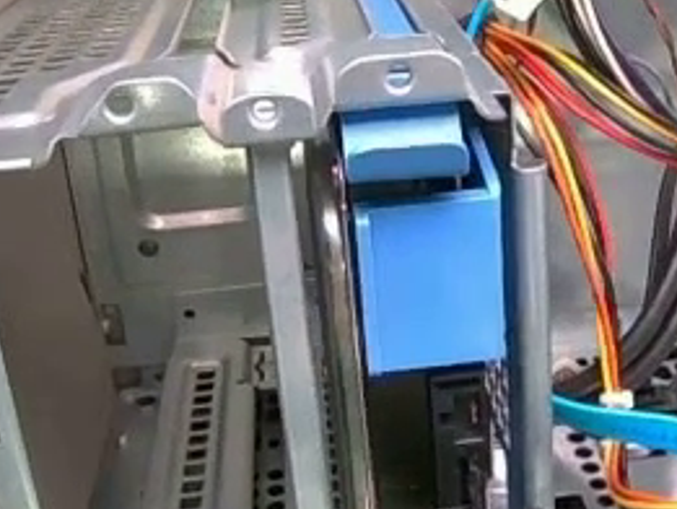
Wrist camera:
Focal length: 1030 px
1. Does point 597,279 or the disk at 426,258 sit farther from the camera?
point 597,279
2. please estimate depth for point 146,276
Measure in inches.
12.7 in
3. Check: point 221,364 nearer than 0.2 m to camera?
no
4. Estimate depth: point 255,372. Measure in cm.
31.2 cm
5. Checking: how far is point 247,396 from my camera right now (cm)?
29.9 cm
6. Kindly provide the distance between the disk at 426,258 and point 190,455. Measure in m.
0.147 m
